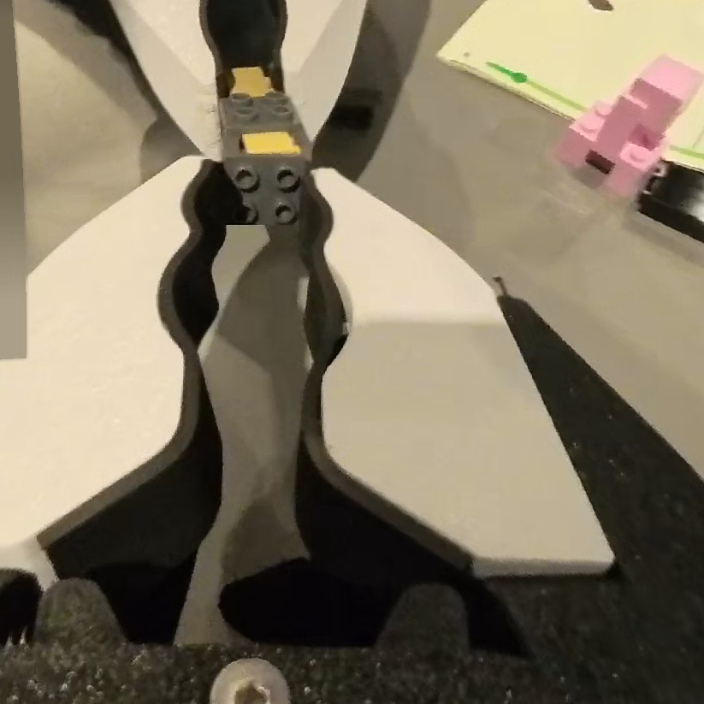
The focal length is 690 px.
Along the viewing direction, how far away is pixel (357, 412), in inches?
About 3.2 in.

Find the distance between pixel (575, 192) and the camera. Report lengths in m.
The camera is 0.211 m from pixel (575, 192).

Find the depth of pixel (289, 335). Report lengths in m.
Maybe 0.187 m.

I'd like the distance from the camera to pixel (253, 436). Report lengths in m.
Its depth is about 0.175 m.

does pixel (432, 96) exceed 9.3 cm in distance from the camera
yes

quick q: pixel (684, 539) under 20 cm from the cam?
yes

